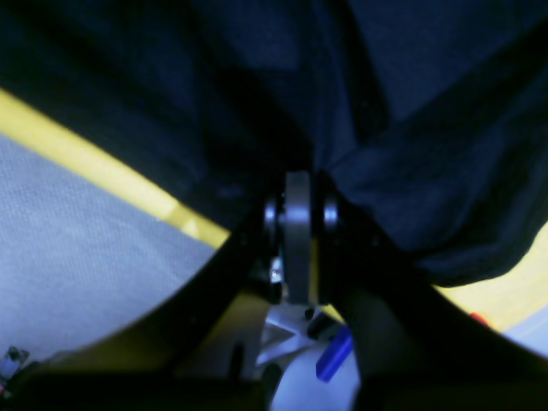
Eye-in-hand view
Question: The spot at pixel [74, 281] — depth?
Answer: 17.1 cm.

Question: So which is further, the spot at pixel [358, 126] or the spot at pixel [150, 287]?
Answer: The spot at pixel [150, 287].

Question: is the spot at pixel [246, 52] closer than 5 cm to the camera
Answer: Nope.

